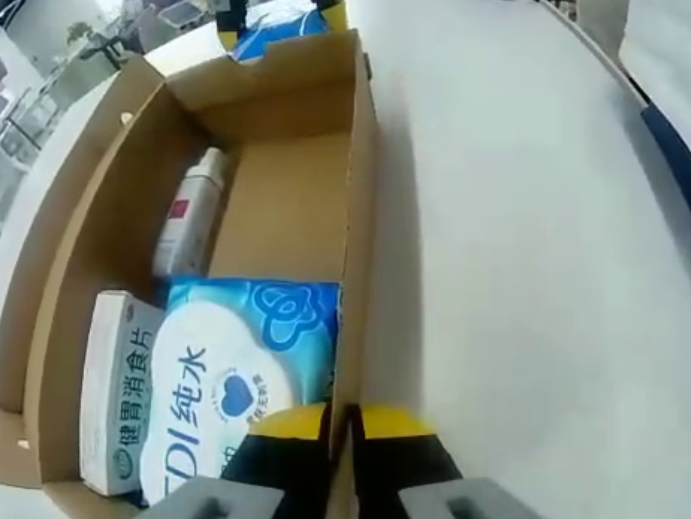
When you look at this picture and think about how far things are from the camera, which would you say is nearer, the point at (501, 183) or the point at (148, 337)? Pretty sure it's the point at (148, 337).
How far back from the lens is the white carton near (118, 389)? 4.9 inches from the camera.
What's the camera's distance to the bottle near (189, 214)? The camera is 7.8 inches from the bottle near (189, 214).
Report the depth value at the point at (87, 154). 9.5 inches.
